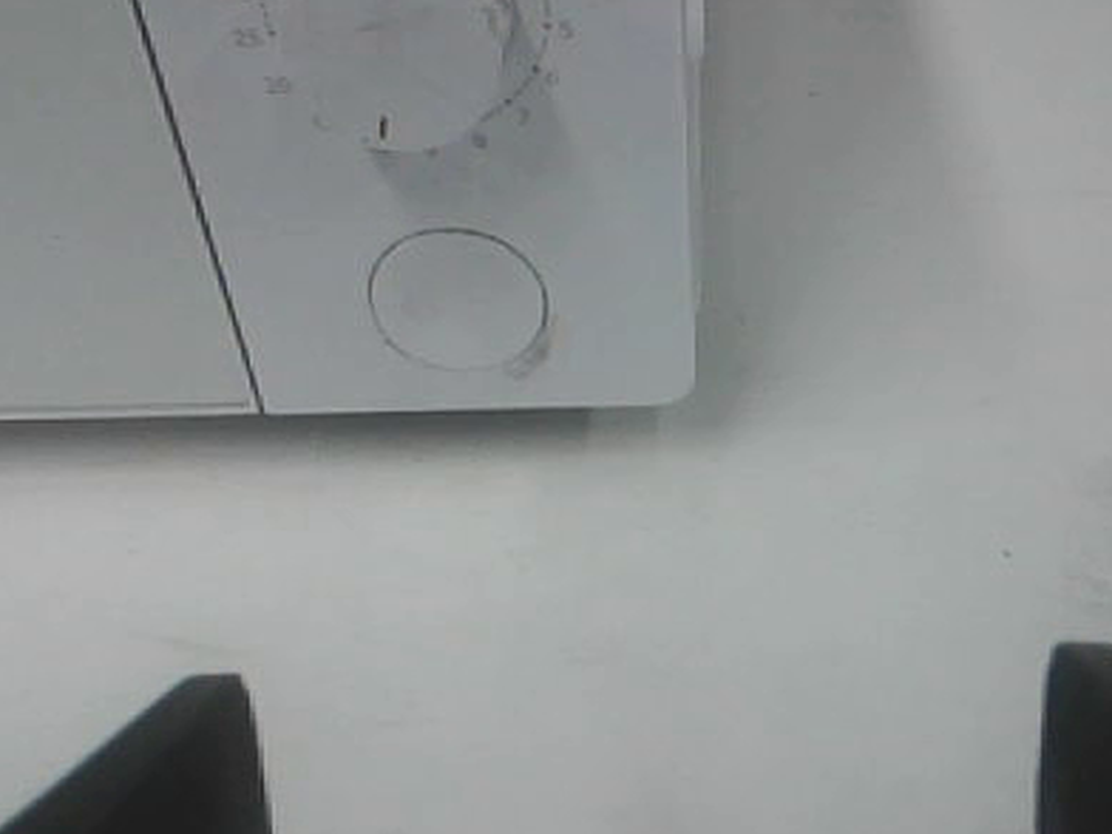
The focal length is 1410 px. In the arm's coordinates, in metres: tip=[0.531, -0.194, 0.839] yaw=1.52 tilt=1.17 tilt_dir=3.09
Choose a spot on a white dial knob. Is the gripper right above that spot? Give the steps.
White dial knob: at (395, 7)
Where the gripper would land: below the image
Gap right in the image ~ -0.034 m
Gap up in the image ~ 0.137 m
Image right, in the arm's axes = (cos(yaw), sin(yaw)) = (cos(1.52), sin(1.52)) = (0.051, 0.999)
Image up, in the arm's axes = (-sin(yaw), cos(yaw)) = (-0.999, 0.051)
Move = gap right * image right + gap up * image up = -0.034 * (0.051, 0.999) + 0.137 * (-0.999, 0.051) = (-0.139, -0.027) m
Goal = tip + move = (0.531, -0.194) + (-0.139, -0.027) = (0.392, -0.221) m
Length of the move = sqrt((-0.139)**2 + (-0.027)**2) = 0.142 m
Lined up (within 0.02 m)? 0.142 >= 0.02, so no
